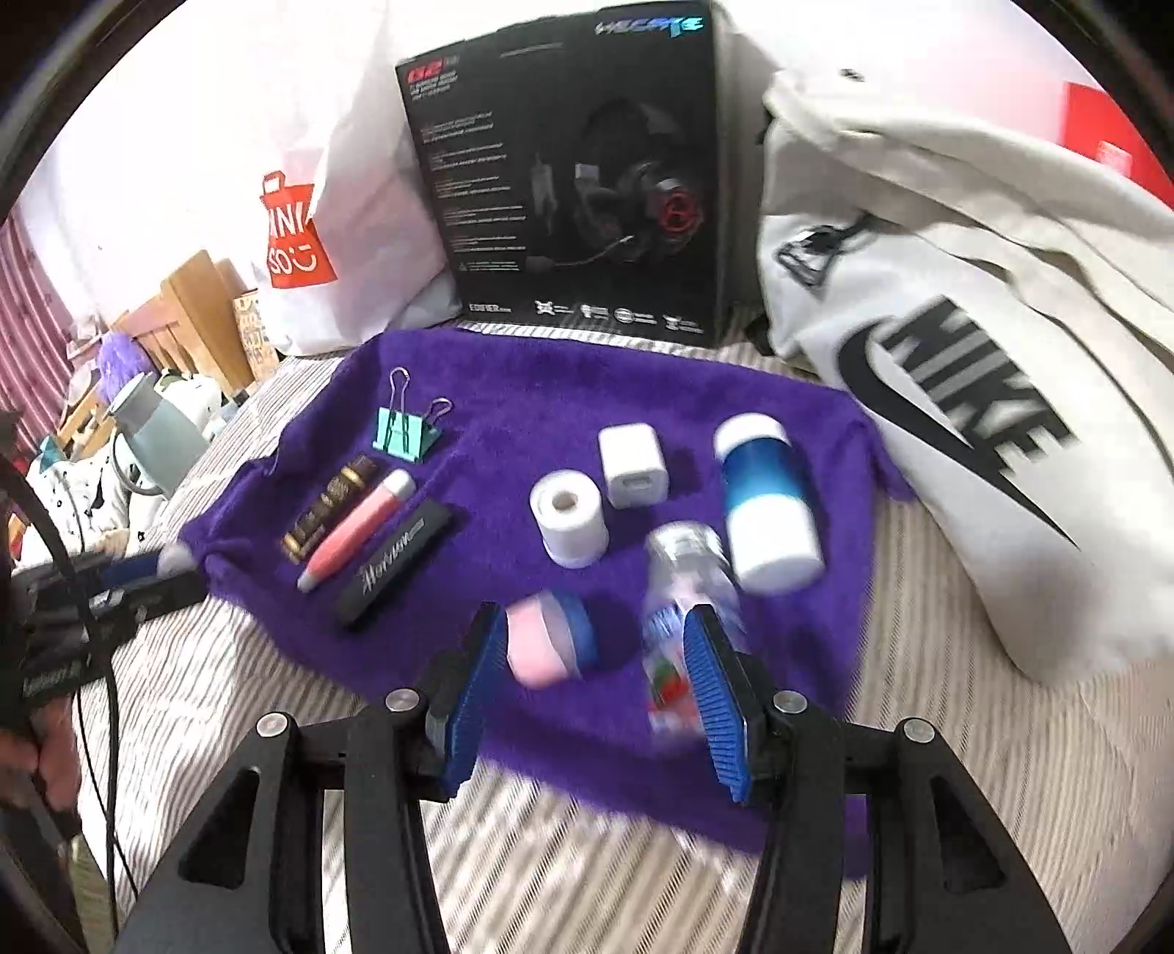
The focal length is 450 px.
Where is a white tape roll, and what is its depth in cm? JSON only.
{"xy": [569, 518], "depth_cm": 18.3}
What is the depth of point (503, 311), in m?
0.34
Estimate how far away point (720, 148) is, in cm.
18.3
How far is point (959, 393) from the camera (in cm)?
13.6
